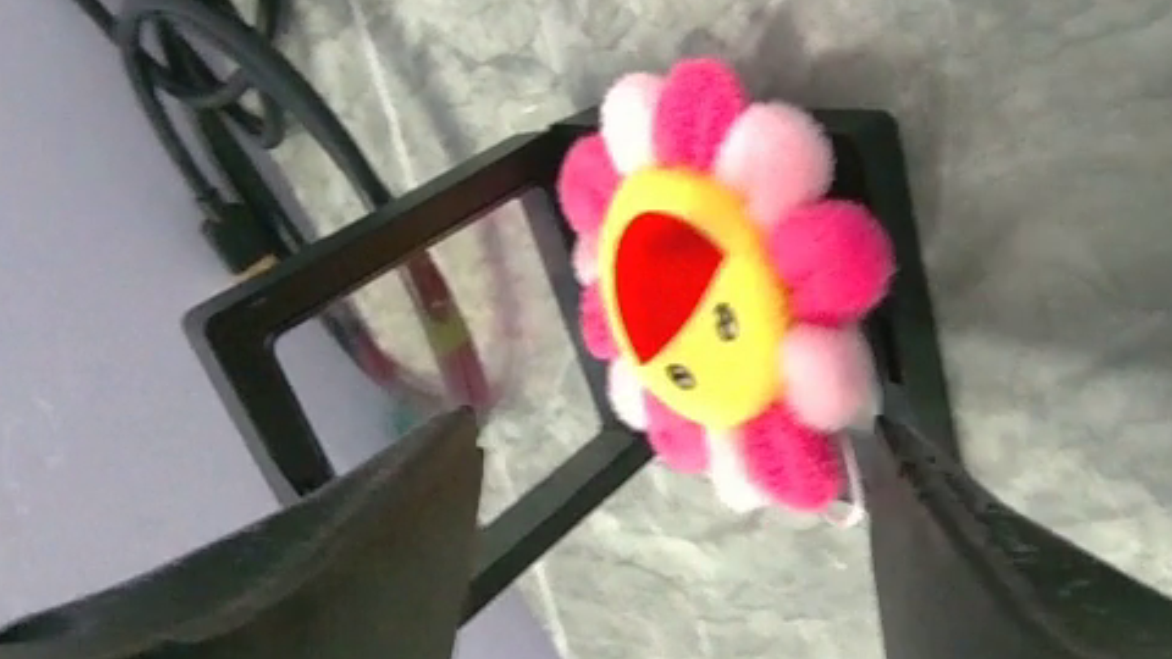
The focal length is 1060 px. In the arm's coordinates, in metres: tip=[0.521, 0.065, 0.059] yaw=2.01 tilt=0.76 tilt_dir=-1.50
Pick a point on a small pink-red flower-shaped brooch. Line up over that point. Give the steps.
Small pink-red flower-shaped brooch: pixel (731, 264)
Where the gripper would land: (727, 398)
Gap right in the image: about -0.002 m
Gap up in the image: about 0.021 m
Image right, in the arm's axes = (cos(yaw), sin(yaw)) = (cos(2.01), sin(2.01)) = (-0.425, 0.905)
Image up, in the arm's axes = (-sin(yaw), cos(yaw)) = (-0.905, -0.425)
Move = gap right * image right + gap up * image up = -0.002 * (-0.425, 0.905) + 0.021 * (-0.905, -0.425) = (-0.018, -0.011) m
Target = tip + move = (0.521, 0.065) + (-0.018, -0.011) = (0.503, 0.054) m
Distance to move = sqrt((-0.018)^2 + (-0.011)^2) = 0.021 m
Lined up already (within 0.02 m)? 0.021 >= 0.02, so no
